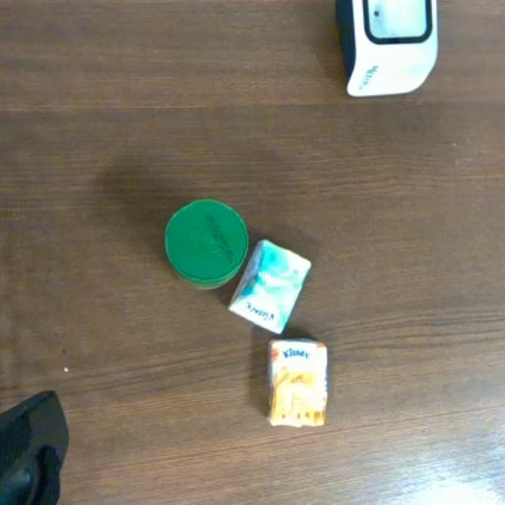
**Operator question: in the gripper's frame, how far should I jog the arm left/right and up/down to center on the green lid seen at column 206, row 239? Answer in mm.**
left: 69 mm; down: 77 mm

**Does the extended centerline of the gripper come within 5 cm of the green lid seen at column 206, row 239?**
no

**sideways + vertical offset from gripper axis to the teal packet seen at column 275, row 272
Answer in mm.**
left: 17 mm; down: 129 mm

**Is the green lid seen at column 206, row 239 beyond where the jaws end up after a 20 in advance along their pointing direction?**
no

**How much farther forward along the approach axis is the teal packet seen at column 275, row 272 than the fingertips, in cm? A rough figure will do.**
roughly 30 cm

